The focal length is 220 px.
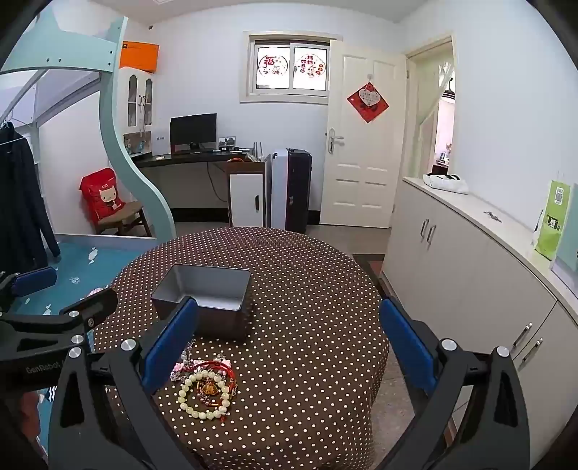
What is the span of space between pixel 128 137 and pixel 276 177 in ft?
5.09

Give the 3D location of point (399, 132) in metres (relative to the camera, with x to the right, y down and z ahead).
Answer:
(1.169, -1.091, 1.963)

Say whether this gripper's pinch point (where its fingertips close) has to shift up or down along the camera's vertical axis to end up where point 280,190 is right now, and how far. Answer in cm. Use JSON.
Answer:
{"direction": "up", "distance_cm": 42.4}

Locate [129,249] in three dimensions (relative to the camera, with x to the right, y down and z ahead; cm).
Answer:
(-84.0, 7.2, 95.7)

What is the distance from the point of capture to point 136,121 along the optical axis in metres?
1.65

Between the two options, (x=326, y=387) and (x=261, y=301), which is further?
(x=261, y=301)

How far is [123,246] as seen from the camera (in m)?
0.95

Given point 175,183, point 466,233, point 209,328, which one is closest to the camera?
point 209,328

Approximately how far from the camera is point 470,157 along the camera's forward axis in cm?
106.3

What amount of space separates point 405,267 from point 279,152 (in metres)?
1.34

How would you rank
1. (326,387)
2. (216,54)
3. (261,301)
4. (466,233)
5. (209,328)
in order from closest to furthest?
(326,387) → (209,328) → (261,301) → (466,233) → (216,54)

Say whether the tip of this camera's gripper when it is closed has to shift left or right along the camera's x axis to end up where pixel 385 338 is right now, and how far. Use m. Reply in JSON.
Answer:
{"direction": "right", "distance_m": 0.155}

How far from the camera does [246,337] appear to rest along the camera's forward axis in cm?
31.0

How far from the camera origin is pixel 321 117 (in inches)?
80.51

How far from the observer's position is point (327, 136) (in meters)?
2.03

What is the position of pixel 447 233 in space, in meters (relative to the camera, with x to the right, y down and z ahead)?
(0.727, -0.012, 0.834)

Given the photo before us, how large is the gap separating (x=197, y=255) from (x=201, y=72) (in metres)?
2.27

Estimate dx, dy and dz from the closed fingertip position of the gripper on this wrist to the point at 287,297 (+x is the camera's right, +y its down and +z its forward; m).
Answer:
(-0.003, 0.076, 0.270)

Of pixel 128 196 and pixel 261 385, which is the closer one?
pixel 261 385

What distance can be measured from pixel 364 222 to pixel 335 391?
2.36 meters

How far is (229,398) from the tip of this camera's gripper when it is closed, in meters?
0.19

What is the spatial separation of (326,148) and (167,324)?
7.383 ft

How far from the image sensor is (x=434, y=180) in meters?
1.06

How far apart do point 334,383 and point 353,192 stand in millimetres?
2231

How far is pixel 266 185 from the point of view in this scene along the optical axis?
1793 millimetres

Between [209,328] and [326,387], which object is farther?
[209,328]

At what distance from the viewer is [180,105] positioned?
1885 millimetres
